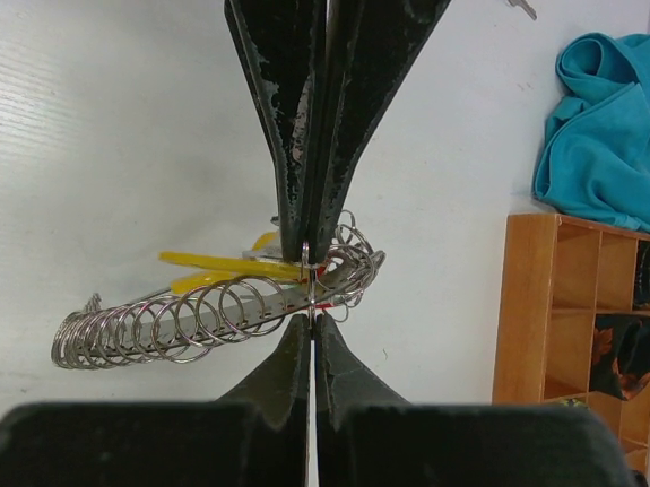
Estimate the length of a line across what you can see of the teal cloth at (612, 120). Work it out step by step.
Actual size: about 18.1 cm
Endpoints: (605, 223), (618, 39)
Size in the image = sqrt((618 - 605)^2 + (223 - 39)^2) = 184 px
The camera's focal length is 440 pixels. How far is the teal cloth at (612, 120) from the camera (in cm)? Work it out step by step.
Distance from the camera = focal length * actual size / size in the image = 440 * 18.1 / 184 = 43.3 cm
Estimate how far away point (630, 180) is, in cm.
44.9
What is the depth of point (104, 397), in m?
0.241
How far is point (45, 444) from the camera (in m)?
0.032
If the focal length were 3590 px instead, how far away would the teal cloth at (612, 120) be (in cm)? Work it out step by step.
Distance from the camera = focal length * actual size / size in the image = 3590 * 18.1 / 184 = 353.1 cm
